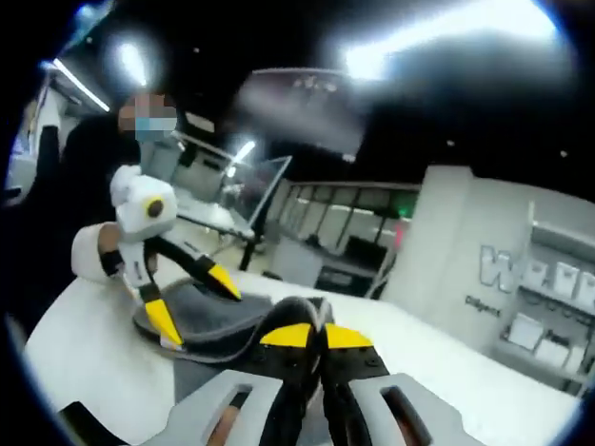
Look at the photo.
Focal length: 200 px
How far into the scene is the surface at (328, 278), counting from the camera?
2.266m
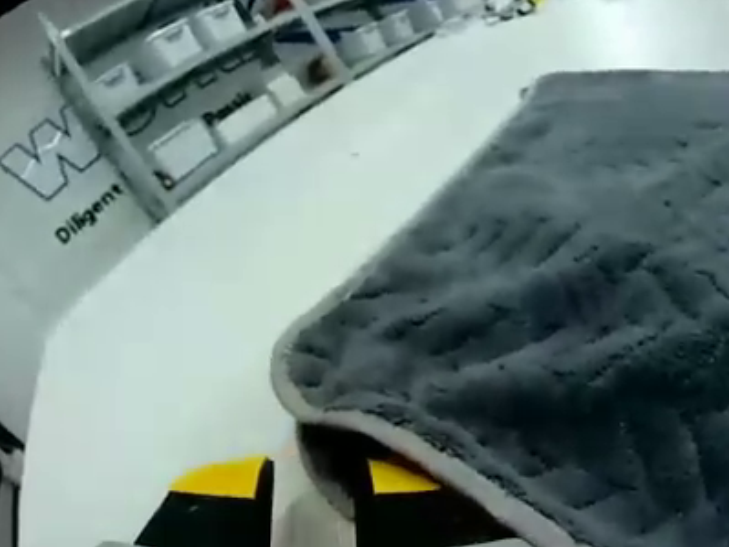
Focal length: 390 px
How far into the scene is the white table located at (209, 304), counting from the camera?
0.304m
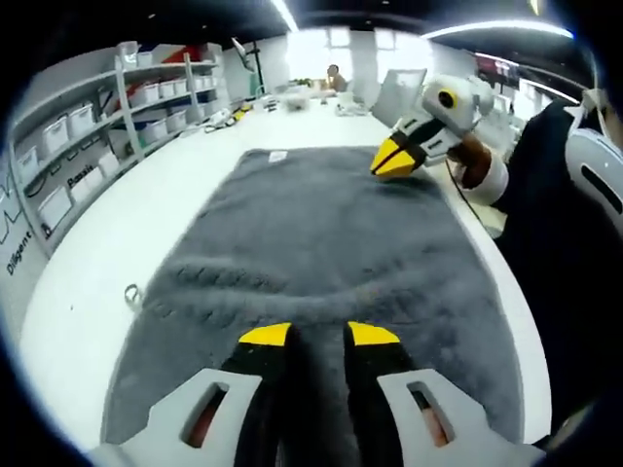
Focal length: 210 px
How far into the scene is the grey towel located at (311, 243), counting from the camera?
0.194m
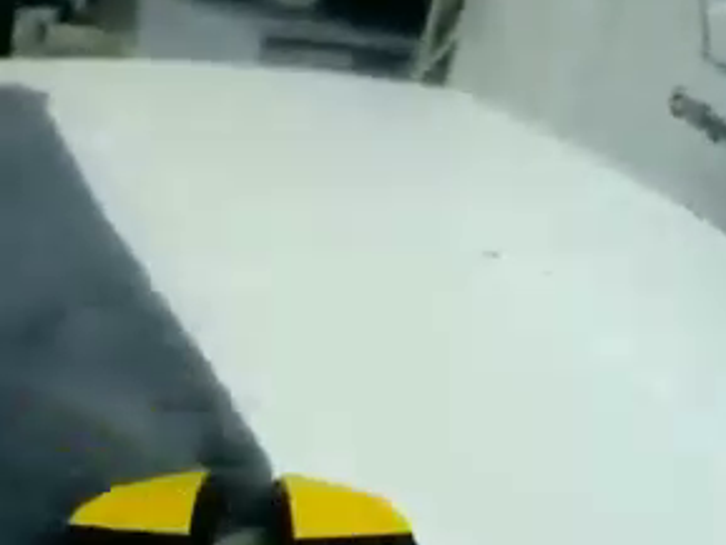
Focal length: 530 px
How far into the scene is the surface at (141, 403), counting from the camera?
0.126m
